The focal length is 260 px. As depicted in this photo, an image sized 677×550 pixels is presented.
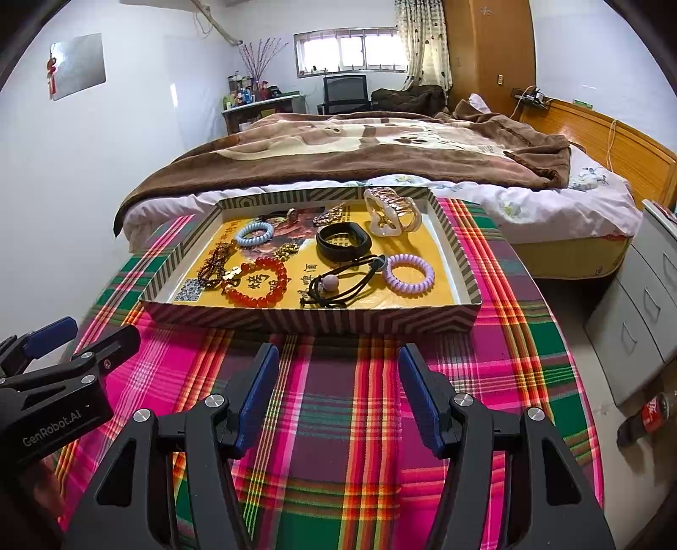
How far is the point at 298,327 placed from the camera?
0.207m

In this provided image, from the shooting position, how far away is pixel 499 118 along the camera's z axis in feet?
3.701

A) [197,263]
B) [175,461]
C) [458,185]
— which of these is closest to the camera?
[175,461]

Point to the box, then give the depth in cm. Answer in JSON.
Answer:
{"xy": [313, 320], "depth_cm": 19.7}

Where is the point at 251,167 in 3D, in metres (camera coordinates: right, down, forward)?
(-0.263, -0.361, 0.719)

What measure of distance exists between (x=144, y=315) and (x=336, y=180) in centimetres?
52.5

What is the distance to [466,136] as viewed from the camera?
1.091 meters

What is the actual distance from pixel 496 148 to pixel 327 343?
4.029 feet

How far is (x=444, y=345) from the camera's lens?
193 millimetres

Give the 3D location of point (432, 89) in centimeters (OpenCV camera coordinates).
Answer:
(89.6, -180.6, 180.2)

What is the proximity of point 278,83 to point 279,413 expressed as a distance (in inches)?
116.23

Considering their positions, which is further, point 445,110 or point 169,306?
point 445,110

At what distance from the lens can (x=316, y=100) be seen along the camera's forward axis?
2.183m

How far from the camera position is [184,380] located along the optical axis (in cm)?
18.5

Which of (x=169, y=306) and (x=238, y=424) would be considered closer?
(x=238, y=424)

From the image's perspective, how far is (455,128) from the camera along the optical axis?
116.5 centimetres

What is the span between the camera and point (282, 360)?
19.8 cm

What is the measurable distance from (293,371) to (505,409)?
0.164 metres
